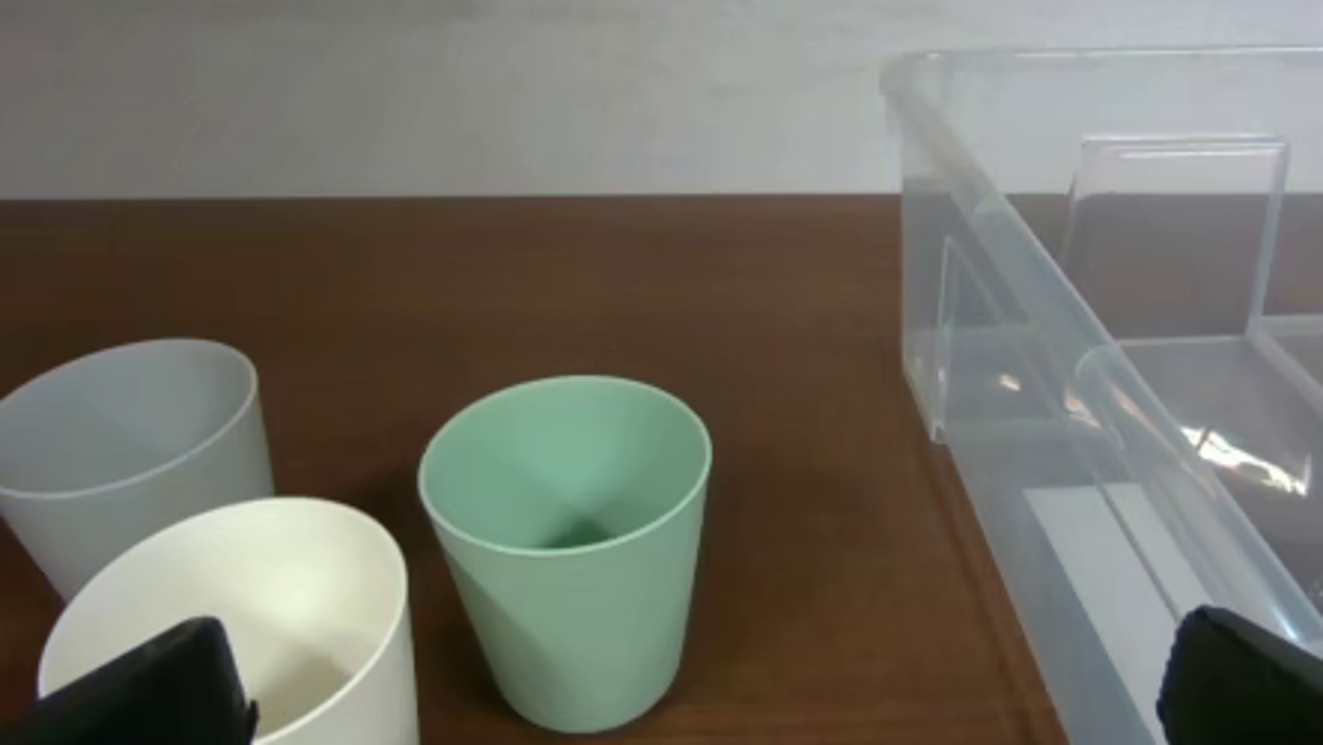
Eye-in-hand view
Give your best guess for how wide the green cup is.
Answer:
67 mm.
Actual length of the green cup, please.
Answer:
101 mm.
